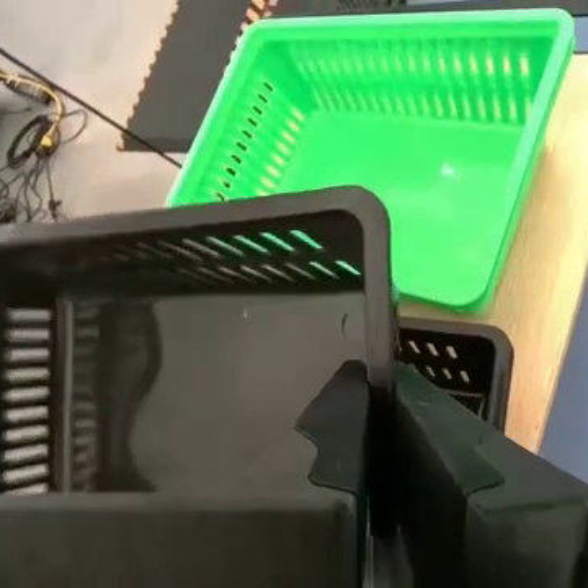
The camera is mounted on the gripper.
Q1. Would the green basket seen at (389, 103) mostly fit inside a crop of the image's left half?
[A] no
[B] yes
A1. [A] no

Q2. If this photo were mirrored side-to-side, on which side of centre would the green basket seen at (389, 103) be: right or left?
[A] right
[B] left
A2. [B] left

